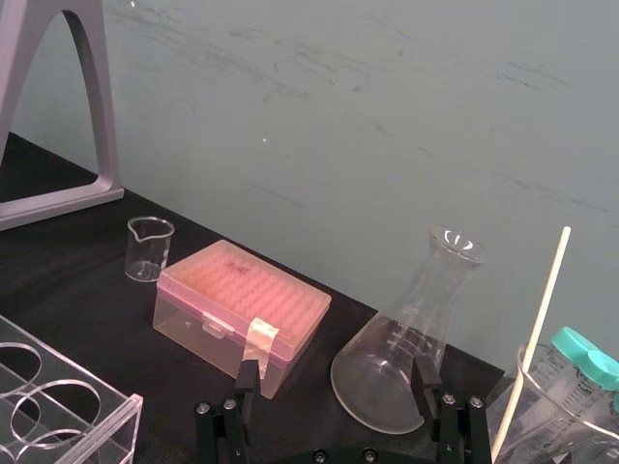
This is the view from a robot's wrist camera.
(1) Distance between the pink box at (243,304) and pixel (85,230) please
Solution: Approximately 21.3 cm.
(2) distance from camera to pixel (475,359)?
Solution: Its depth is about 40.3 cm.
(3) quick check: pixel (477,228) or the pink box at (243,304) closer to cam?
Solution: Going with the pink box at (243,304).
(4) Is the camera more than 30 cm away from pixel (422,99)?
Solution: Yes
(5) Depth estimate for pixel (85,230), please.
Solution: Close to 38.3 cm.
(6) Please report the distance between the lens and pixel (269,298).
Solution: 30.2 cm, roughly.
